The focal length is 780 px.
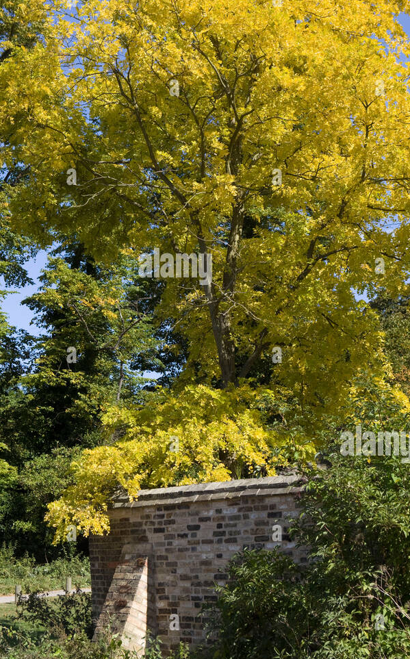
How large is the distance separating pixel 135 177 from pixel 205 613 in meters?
7.53

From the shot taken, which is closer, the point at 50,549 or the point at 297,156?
the point at 297,156

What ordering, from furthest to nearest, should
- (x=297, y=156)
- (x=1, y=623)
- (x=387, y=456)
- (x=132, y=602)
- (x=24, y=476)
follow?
(x=24, y=476) > (x=1, y=623) > (x=297, y=156) > (x=132, y=602) > (x=387, y=456)

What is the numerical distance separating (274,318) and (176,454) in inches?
108

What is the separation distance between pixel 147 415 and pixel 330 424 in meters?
4.41

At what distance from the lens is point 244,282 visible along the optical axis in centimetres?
1319

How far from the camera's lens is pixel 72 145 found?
1307 cm

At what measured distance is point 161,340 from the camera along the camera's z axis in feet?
107

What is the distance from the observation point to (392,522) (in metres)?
6.46

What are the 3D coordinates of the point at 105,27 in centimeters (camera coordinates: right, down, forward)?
(-148, -449, 1137)

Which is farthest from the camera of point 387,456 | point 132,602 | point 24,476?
point 24,476

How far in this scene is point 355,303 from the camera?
1223 centimetres

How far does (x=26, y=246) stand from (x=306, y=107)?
66.1 ft

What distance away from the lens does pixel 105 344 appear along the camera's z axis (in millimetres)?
29532

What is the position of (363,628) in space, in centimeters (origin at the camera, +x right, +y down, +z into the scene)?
(127, 241, 644)

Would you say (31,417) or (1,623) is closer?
(1,623)

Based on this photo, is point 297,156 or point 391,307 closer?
point 297,156

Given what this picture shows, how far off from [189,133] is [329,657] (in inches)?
359

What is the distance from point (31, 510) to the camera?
2728 cm

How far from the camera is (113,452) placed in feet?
34.7

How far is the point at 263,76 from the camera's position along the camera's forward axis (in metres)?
11.3

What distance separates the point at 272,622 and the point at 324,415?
237 cm

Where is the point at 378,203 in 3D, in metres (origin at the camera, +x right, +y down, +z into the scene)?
(2.61, -1.91, 11.78)
